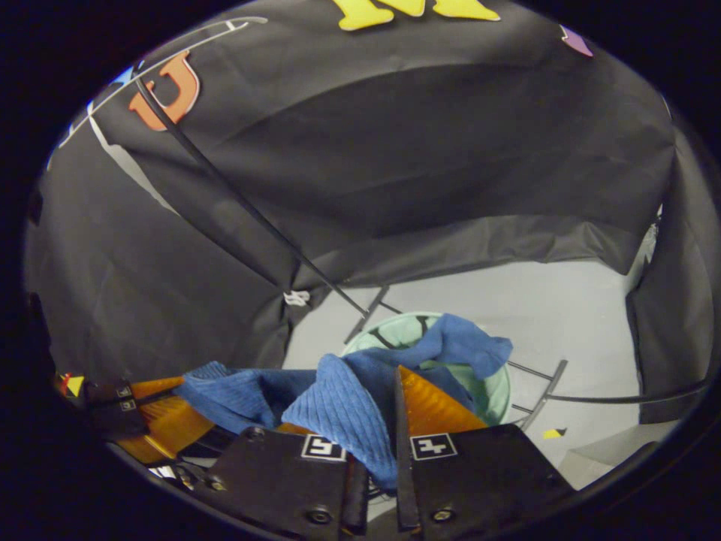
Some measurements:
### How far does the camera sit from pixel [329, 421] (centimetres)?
The depth is 7.5 cm.

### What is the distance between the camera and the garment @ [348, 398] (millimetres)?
89 mm or so.

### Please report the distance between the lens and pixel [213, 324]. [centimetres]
Roughly 101.4 cm from the viewpoint.

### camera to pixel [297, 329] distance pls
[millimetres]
It's roughly 1223 mm from the lens.

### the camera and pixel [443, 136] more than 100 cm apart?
Nope.

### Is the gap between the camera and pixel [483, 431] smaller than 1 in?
Nope.

